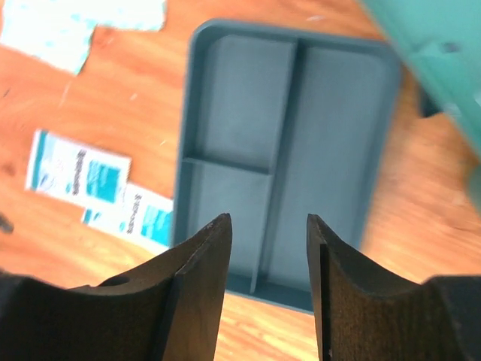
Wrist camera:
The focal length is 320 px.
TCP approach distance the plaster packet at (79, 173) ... 119 mm.
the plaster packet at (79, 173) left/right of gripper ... Left.
